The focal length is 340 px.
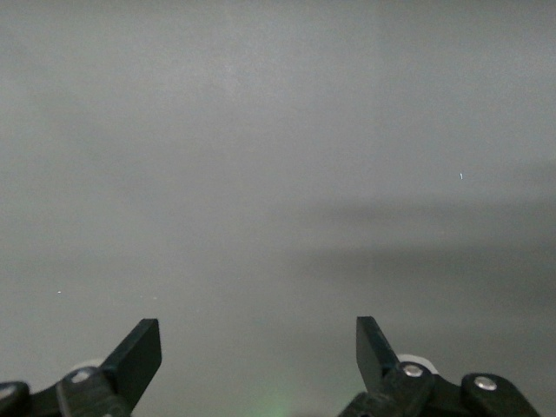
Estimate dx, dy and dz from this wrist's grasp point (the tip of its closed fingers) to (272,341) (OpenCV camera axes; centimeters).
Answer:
(-0.5, 17.0, 43.8)

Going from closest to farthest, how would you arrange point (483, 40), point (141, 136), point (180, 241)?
point (483, 40), point (141, 136), point (180, 241)

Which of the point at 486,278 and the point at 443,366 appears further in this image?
the point at 443,366

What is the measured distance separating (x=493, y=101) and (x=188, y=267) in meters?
0.535

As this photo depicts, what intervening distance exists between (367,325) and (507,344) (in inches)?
22.46

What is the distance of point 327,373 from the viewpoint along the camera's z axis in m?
0.608

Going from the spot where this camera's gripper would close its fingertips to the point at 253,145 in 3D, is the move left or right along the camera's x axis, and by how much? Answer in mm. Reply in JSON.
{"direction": "left", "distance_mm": 32}

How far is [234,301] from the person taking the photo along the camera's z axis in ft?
1.934

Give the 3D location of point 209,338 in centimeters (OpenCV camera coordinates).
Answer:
(-13.0, 23.1, 61.4)

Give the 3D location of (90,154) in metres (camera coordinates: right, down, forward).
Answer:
(-0.311, -0.095, 0.548)

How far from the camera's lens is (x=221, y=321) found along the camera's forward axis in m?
0.602

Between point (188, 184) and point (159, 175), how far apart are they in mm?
51

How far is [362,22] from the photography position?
46.2 centimetres

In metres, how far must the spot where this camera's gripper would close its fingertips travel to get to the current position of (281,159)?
0.384

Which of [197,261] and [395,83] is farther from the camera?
[197,261]

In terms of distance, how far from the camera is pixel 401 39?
18.21 inches

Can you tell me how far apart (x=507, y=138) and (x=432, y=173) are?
11.3 cm

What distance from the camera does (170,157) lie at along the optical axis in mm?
536

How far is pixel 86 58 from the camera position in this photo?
0.511 meters

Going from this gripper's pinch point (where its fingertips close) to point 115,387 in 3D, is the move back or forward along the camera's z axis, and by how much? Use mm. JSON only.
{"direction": "back", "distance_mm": 50}

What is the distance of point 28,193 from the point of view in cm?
57.6

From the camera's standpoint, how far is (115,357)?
0.384ft

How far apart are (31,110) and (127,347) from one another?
0.581 meters

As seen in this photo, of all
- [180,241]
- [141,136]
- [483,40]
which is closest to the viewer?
[483,40]

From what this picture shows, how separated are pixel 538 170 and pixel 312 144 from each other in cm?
33.2

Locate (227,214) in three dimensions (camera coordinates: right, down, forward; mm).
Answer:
(-87, 3, 551)

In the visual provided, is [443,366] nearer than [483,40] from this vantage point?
No
